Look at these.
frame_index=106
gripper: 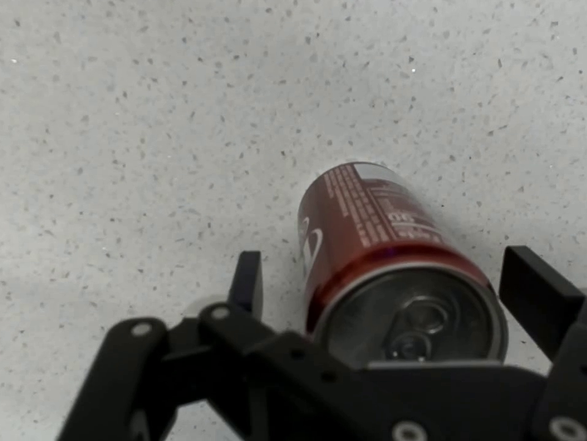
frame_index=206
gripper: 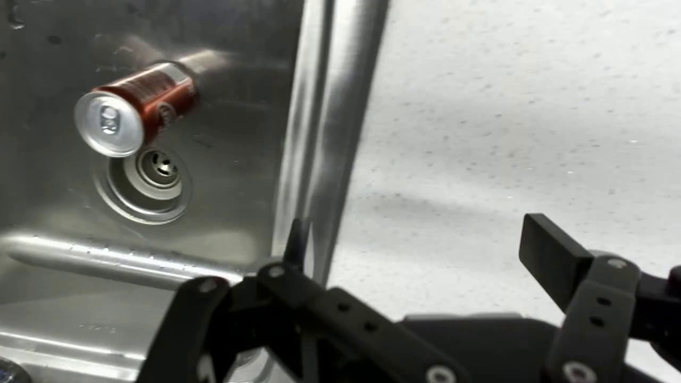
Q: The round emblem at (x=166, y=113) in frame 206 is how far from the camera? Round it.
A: 34 cm
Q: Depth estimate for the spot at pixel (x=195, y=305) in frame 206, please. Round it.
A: 10 cm
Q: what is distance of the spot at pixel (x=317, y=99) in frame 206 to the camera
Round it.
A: 26 cm
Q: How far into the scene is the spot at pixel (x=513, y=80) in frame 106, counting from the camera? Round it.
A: 20 cm
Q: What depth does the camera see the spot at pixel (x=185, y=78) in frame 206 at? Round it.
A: 38 cm
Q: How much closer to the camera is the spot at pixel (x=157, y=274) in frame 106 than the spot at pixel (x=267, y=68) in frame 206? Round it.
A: 15 cm
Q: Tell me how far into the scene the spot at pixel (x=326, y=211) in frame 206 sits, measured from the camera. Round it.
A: 30 cm
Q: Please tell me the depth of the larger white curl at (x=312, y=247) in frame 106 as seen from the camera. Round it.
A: 15 cm
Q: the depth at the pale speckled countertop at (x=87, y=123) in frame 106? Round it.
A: 20 cm
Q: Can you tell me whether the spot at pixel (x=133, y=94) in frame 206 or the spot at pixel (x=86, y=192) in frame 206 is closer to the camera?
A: The spot at pixel (x=133, y=94) in frame 206
